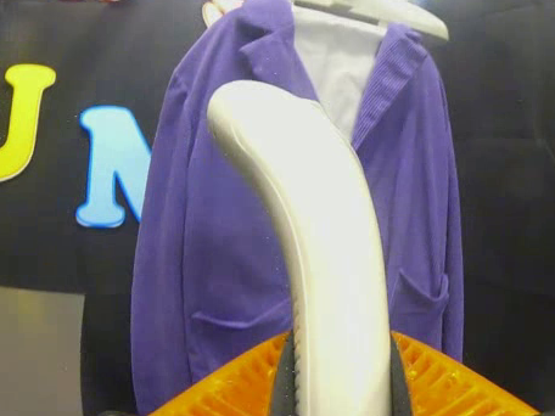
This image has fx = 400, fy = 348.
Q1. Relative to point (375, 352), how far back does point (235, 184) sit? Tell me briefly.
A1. 0.287 m, approximately.

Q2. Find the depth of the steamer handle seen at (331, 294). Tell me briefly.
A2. About 0.121 m.

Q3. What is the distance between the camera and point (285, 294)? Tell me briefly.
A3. 0.426 m, roughly.

